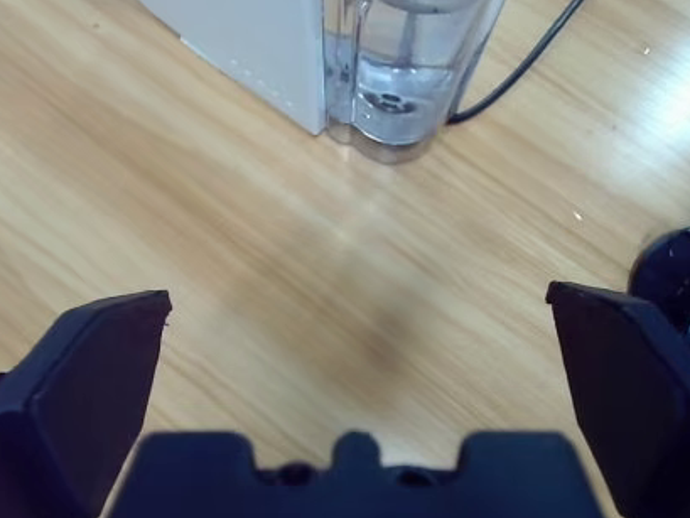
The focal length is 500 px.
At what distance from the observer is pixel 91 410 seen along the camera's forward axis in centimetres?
8.6

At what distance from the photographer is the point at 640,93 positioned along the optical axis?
379mm

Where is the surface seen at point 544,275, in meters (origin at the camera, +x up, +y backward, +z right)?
(-0.011, -0.333, 0.133)

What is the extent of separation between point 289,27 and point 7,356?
0.256m

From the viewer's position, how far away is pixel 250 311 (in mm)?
321

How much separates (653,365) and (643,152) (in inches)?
13.45

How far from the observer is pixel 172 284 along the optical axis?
0.326 meters

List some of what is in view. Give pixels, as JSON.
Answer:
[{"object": "water tank", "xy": [420, 19]}]

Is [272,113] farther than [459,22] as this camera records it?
Yes

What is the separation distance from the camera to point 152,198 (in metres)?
0.346

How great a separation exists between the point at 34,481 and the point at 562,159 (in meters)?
0.366

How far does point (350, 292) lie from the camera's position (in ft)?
1.072

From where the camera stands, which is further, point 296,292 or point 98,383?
point 296,292

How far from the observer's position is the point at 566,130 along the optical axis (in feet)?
1.210

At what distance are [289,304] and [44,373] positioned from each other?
0.247 metres

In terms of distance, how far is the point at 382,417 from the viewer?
0.301 metres

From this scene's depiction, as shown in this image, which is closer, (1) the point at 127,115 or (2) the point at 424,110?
(2) the point at 424,110

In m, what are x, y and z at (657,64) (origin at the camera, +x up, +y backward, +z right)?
(0.145, -0.388, 0.234)
